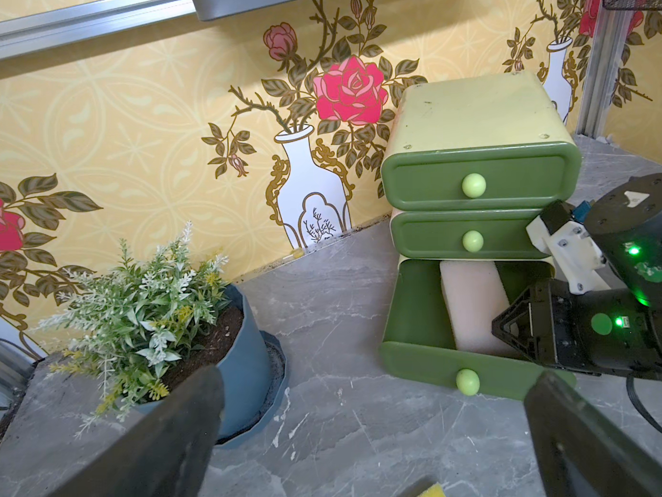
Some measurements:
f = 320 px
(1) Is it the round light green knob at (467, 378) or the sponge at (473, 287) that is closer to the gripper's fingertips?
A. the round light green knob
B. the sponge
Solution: A. the round light green knob
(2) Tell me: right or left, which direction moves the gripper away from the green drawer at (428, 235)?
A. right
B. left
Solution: B. left
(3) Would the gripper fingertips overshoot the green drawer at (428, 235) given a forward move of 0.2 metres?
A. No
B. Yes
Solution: A. No
